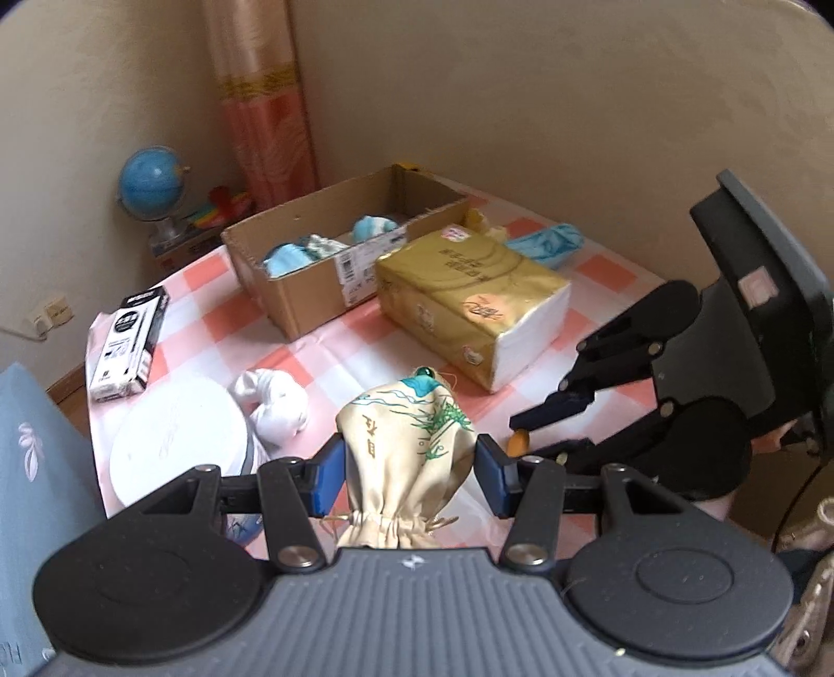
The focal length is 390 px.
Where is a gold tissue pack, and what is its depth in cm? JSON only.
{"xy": [485, 306], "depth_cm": 26.2}
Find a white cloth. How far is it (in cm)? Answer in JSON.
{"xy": [282, 410], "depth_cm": 24.5}
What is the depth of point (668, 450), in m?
0.140
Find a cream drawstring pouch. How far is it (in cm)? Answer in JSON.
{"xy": [409, 438], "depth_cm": 14.8}
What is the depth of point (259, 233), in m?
0.383
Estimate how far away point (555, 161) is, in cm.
41.6
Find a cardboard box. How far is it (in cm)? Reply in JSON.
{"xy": [314, 295], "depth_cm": 31.8}
